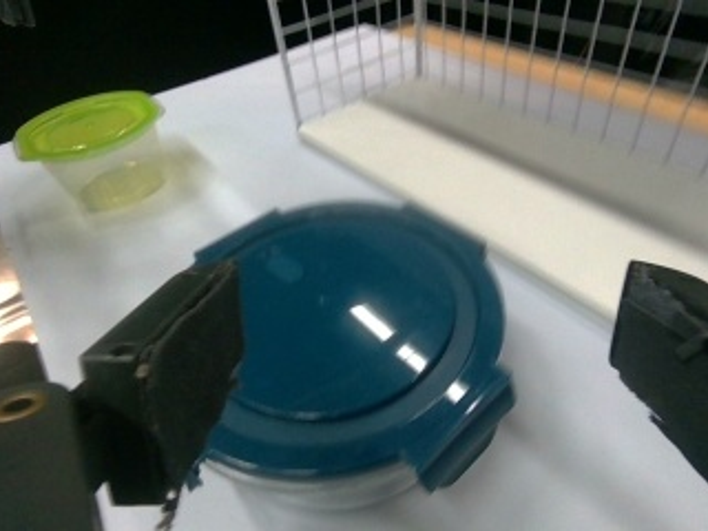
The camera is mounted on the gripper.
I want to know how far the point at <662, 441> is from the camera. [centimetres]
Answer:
approximately 20.9 centimetres
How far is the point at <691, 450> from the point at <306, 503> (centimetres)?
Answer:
approximately 17.3 centimetres
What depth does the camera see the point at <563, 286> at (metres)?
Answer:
approximately 0.267 metres
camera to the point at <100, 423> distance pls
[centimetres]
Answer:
approximately 6.6 centimetres
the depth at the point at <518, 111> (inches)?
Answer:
approximately 16.7 inches
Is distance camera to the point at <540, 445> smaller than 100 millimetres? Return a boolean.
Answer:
false
